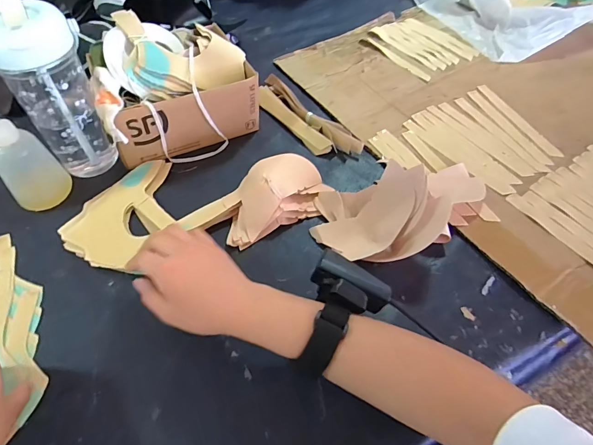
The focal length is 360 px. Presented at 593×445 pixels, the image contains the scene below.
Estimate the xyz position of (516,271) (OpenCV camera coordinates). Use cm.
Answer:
(24.5, 5.2, 43.2)

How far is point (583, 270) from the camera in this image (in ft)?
1.43

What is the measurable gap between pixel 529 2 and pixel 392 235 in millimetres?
673

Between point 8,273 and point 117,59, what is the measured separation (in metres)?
0.29

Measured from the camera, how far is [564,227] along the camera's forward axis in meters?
0.47

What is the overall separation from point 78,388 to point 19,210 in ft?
0.82

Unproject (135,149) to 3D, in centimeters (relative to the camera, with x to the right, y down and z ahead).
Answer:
(-22.2, -10.1, 47.2)

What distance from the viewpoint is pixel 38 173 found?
416 mm

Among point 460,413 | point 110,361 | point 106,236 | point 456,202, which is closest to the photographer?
point 460,413

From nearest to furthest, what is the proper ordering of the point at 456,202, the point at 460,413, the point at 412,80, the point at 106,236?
the point at 460,413
the point at 106,236
the point at 456,202
the point at 412,80

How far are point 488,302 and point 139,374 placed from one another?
37.4 cm

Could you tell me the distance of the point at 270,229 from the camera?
44.6 cm

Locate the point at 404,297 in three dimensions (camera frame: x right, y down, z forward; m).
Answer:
(0.118, 0.080, 0.419)

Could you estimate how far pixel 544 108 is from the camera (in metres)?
0.61

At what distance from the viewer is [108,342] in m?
0.37

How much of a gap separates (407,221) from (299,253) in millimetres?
131

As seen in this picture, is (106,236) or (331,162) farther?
(331,162)

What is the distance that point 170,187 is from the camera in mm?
480

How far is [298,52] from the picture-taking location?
67.0 cm

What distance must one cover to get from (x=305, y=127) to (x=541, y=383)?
42.95 inches

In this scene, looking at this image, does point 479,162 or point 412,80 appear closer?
point 479,162

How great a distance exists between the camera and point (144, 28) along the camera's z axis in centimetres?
46.4
